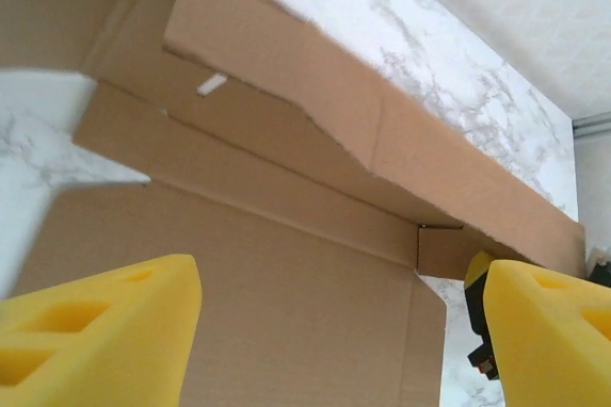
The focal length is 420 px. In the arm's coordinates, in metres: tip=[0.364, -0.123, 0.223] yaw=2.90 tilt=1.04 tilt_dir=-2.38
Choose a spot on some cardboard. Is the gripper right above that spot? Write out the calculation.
Cardboard: at (309, 183)
Where the gripper would land: (106, 273)
Offset right in the picture ≈ 0.145 m
Offset up in the picture ≈ 0.077 m
Picture right, in the arm's axes = (cos(yaw), sin(yaw)) = (cos(2.90), sin(2.90)) = (-0.971, 0.239)
Picture up, in the arm's axes = (-sin(yaw), cos(yaw)) = (-0.239, -0.971)
Move = offset right × picture right + offset up × picture up = 0.145 × (-0.971, 0.239) + 0.077 × (-0.239, -0.971) = (-0.159, -0.040) m
Goal = tip + move = (0.364, -0.123) + (-0.159, -0.040) = (0.205, -0.163) m
Length of the move = √((-0.159)² + (-0.040)²) = 0.164 m
Lined up (within 0.02 m)? 0.164 ≥ 0.02, so no
